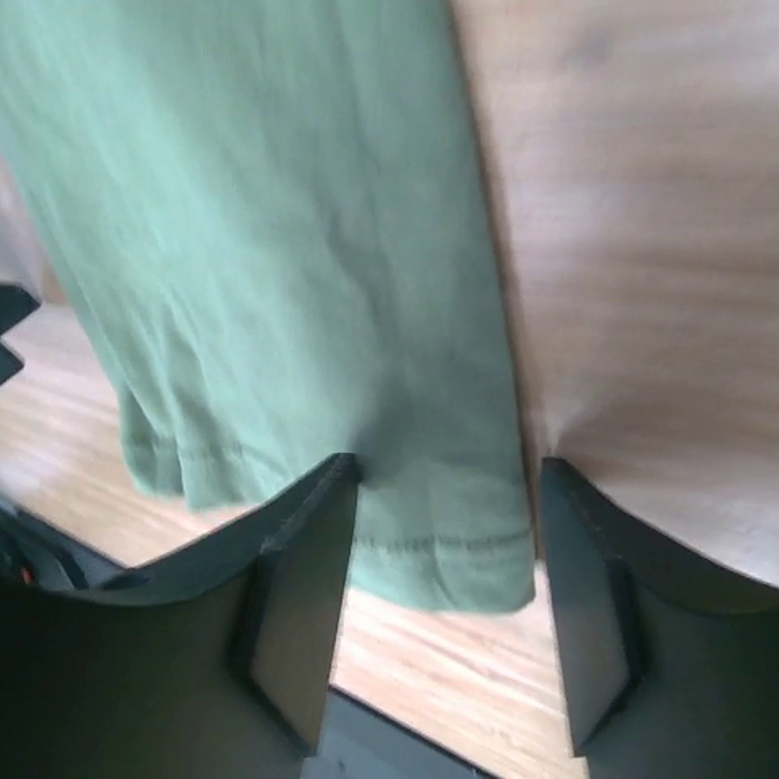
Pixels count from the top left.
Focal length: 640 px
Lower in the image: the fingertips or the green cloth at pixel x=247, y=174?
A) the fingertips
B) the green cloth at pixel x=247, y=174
A
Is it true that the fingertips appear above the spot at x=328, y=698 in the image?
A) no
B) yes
B
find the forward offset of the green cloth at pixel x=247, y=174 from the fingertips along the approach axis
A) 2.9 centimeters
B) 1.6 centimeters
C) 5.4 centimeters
C
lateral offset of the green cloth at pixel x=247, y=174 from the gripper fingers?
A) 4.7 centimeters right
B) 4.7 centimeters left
B
